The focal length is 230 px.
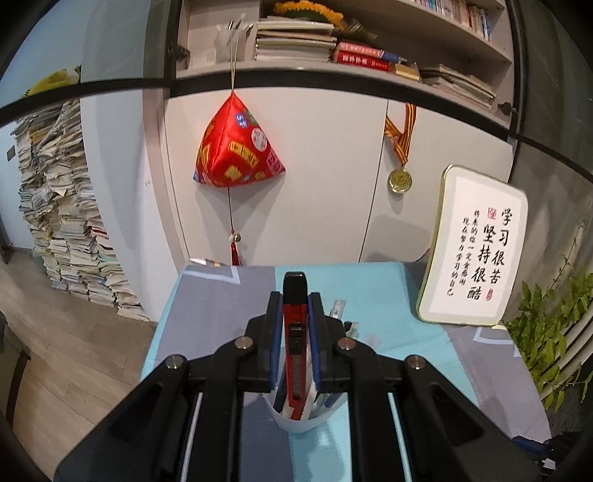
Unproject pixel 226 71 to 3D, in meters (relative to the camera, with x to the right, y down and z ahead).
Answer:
(-0.159, -0.379, 0.383)

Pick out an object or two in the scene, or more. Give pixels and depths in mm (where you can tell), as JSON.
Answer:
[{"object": "red hanging ornament", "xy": [237, 148], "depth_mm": 355}, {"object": "red utility knife", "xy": [295, 334], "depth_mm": 114}, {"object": "translucent pen cup", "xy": [304, 419]}]

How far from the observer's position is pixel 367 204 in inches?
22.49

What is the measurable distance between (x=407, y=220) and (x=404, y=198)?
0.238 feet

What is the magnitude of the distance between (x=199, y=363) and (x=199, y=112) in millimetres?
517

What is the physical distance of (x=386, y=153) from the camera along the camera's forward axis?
493 mm

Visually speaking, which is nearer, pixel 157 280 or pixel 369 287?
pixel 369 287

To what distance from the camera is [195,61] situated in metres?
0.403

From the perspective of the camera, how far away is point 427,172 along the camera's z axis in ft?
1.710

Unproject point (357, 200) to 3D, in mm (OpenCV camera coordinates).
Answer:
(151, -108, 562)

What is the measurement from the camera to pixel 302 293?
11.5 centimetres

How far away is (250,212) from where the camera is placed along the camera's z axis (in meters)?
0.570

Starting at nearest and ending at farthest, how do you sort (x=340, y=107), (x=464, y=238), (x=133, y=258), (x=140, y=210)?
(x=464, y=238)
(x=340, y=107)
(x=140, y=210)
(x=133, y=258)

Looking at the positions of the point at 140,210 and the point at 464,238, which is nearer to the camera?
the point at 464,238

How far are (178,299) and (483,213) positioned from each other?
49.3 centimetres

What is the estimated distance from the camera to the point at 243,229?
23.52 inches

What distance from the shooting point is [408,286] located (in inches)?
14.47

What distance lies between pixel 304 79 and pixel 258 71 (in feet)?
0.339
